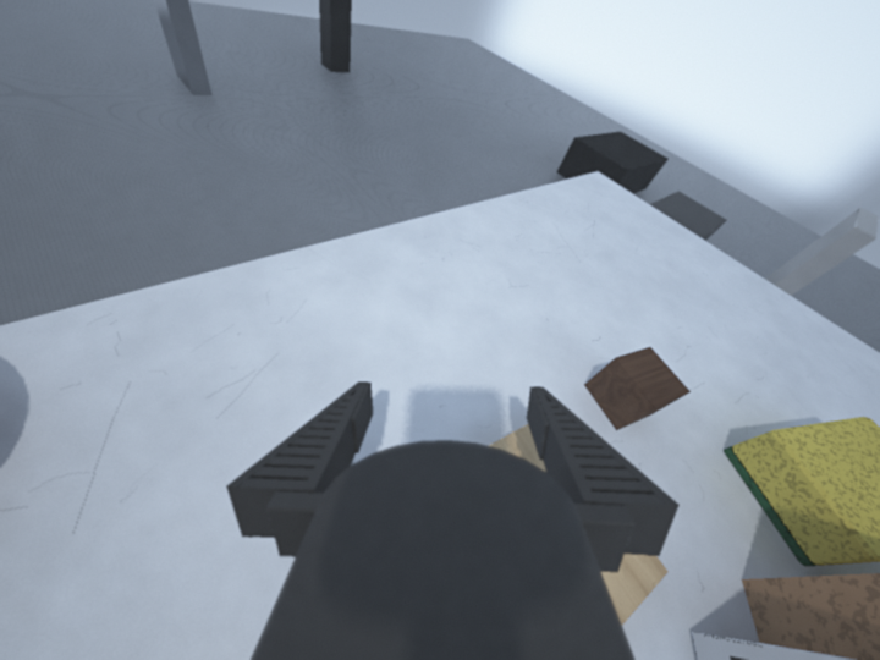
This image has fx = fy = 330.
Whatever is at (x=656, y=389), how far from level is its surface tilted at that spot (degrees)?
0 degrees
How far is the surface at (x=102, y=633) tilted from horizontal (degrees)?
0 degrees
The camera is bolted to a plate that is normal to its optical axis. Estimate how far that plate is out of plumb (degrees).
49 degrees
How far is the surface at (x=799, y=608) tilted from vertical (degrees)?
0 degrees
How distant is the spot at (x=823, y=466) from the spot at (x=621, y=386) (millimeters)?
122 millimeters
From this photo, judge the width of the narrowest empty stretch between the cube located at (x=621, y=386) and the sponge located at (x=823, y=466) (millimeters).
55 millimeters
